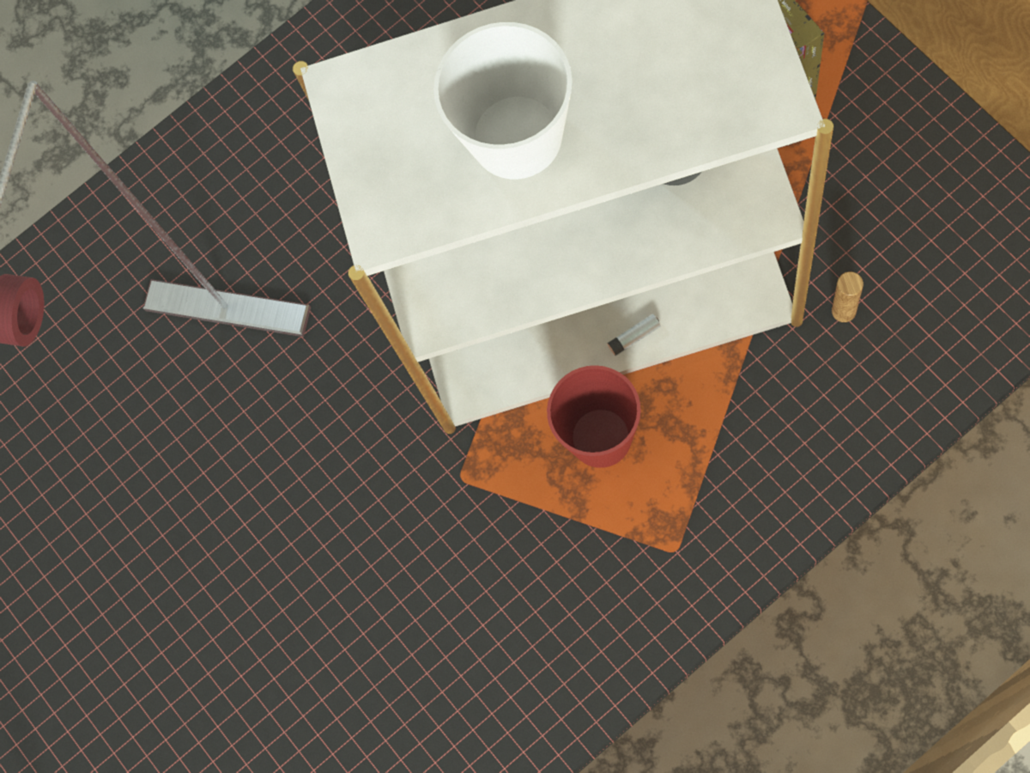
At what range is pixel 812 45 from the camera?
56.92 inches

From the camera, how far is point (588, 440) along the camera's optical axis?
1.513m

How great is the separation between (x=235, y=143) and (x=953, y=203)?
694 mm

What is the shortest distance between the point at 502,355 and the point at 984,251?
45.3cm

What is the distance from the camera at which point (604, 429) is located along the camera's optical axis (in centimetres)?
151.4

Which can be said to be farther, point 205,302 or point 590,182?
point 205,302

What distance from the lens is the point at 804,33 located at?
4.728ft

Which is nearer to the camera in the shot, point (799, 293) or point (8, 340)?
point (8, 340)

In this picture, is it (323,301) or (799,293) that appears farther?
(323,301)

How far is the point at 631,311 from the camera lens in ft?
5.036

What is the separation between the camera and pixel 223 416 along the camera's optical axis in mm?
1567

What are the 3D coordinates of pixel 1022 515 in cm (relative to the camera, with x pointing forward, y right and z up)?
(212.6, 64.9, -16.5)

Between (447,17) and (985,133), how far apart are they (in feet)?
1.751

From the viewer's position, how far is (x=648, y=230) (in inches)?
52.66

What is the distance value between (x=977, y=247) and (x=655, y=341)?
1.011 feet

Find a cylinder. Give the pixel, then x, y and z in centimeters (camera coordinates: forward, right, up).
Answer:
[847,296], at (145.6, 29.1, 7.8)

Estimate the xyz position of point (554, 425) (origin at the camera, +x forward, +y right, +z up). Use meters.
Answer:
(1.438, 0.034, -0.034)

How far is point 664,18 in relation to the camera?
1163 mm
